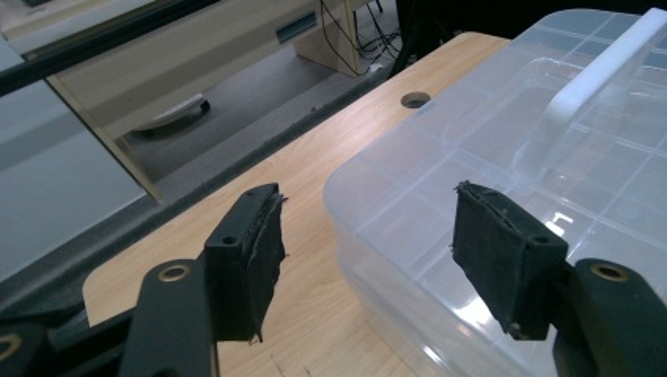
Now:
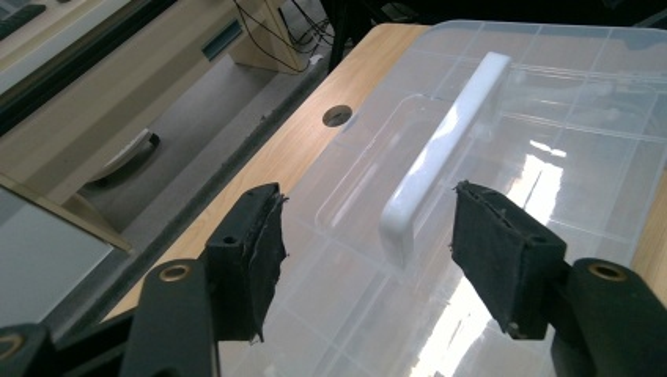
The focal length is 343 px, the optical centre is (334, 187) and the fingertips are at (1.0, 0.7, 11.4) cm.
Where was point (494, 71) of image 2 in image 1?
[654, 27]
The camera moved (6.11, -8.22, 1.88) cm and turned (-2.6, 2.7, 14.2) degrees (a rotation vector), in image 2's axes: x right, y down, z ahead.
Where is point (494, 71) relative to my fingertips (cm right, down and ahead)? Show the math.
Same point in image 1: (654, 27)
Lens distortion: small
Corrected for the turn = (654, 27) rotated by (2.6, -2.7, -14.2) degrees = (584, -57)
Parallax in y = -57 − 71 = -128 px
Pixels from centre = -57 − 187 = -244 px
Depth = (focal length × move down − pixels from centre × move ahead) / parallax = (343 × (-8.22) − (-244) × 1.88) / (-128) = (-2819.46 − (-458.72)) / (-128) = -2360.74 / (-128) = 18.4 cm
Right of the camera = (x − centre x) × depth / focal length = (494 − 334) × 18.4 / 343 = 8.6 cm
Down from the camera = (y − centre y) × depth / focal length = (71 − 187) × 18.4 / 343 = -6.2 cm
Offset = (right, down, depth) − fingertips = (8.6, -6.2, 18.4) − (1.0, 0.7, 11.4) = (7.6, -6.9, 7.0) cm
If I closed now, would that point be between the fingertips? no
